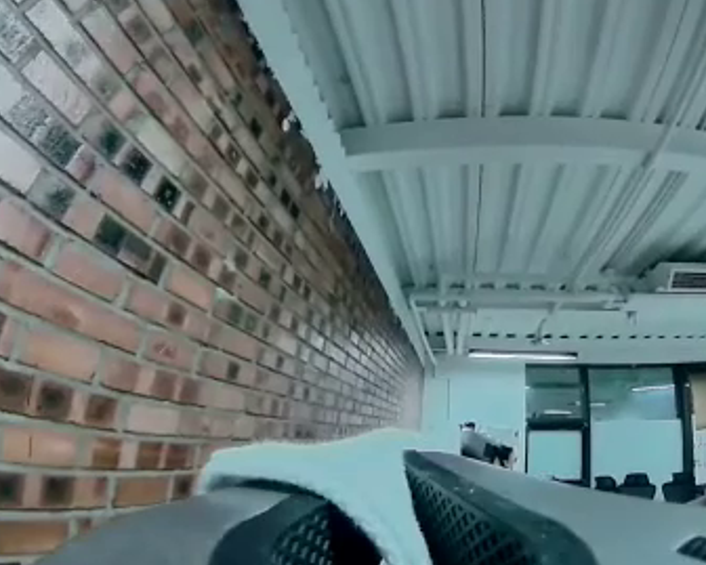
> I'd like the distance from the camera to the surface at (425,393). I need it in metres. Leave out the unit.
3.91
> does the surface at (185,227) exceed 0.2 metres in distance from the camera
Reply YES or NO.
YES
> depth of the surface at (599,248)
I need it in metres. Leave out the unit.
1.85
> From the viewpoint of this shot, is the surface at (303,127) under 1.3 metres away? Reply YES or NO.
YES
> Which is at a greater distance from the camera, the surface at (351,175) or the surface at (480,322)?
surface at (480,322)
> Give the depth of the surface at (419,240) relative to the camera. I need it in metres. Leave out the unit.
2.25
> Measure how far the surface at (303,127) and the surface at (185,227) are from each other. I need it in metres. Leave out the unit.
0.58
